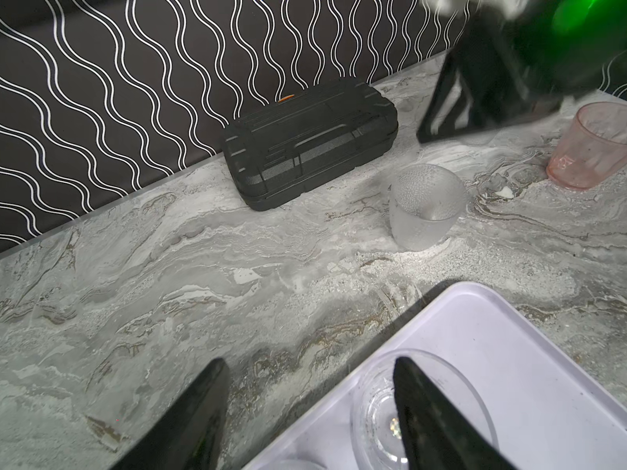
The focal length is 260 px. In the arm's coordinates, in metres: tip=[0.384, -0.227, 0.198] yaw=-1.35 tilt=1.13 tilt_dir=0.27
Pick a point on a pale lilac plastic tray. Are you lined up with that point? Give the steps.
Pale lilac plastic tray: at (562, 425)
Going straight down, the gripper lands at: (332, 411)
Error right in the image ≈ 0.188 m
Error up in the image ≈ -0.010 m
Image right, in the arm's axes = (cos(yaw), sin(yaw)) = (cos(-1.35), sin(-1.35)) = (0.219, -0.976)
Image up, in the arm's axes = (-sin(yaw), cos(yaw)) = (0.976, 0.219)
Move = error right × image right + error up × image up = 0.188 × (0.219, -0.976) + (-0.010) × (0.976, 0.219) = (0.031, -0.186) m
Goal = tip + move = (0.384, -0.227) + (0.031, -0.186) = (0.415, -0.413) m
Length of the move = √(0.031² + (-0.186)²) = 0.189 m
Lined up (within 0.02 m)? 0.189 ≥ 0.02, so no
